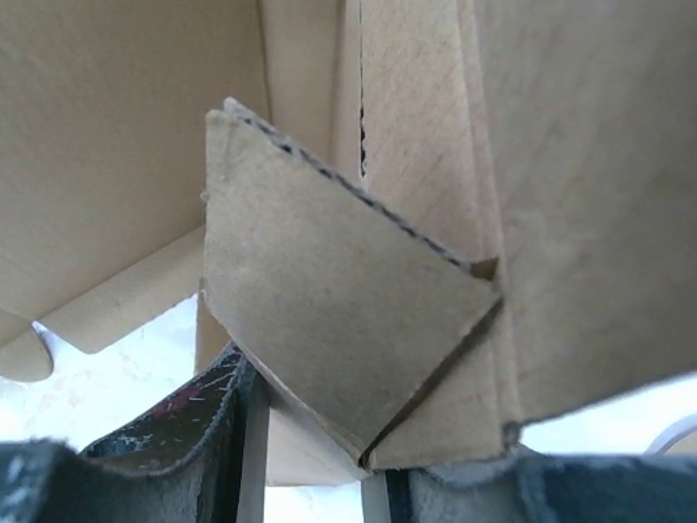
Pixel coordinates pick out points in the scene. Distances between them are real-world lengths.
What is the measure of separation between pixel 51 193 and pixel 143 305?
0.316 ft

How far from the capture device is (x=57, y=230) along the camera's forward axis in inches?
8.21

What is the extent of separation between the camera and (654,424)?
0.884 ft

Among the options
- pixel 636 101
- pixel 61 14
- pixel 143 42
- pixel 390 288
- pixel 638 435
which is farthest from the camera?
pixel 638 435

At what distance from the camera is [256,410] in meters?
0.106

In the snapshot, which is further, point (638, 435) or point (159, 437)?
point (638, 435)

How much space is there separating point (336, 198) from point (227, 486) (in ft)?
0.133

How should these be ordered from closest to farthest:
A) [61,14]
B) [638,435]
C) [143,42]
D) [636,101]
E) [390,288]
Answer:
[636,101], [390,288], [61,14], [143,42], [638,435]

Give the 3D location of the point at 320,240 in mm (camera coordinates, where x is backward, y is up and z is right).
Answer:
(-72, 3, -3)

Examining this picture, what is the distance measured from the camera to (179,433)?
0.079 m

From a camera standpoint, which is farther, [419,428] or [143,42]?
[143,42]

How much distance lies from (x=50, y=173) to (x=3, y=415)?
0.138m

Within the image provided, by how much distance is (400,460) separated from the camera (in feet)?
0.237

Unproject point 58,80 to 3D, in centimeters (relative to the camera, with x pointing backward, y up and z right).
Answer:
(-15.5, 4.8, -7.7)

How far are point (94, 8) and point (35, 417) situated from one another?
0.191 meters

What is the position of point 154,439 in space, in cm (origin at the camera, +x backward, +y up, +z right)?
(-7.6, -2.3, -2.5)

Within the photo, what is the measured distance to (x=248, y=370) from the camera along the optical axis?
0.107 metres

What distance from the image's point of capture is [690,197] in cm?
3.9

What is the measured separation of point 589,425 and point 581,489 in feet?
0.857

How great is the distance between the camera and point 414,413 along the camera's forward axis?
0.072 m

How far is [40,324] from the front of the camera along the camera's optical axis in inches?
10.69

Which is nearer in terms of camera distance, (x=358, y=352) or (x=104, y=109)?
(x=358, y=352)
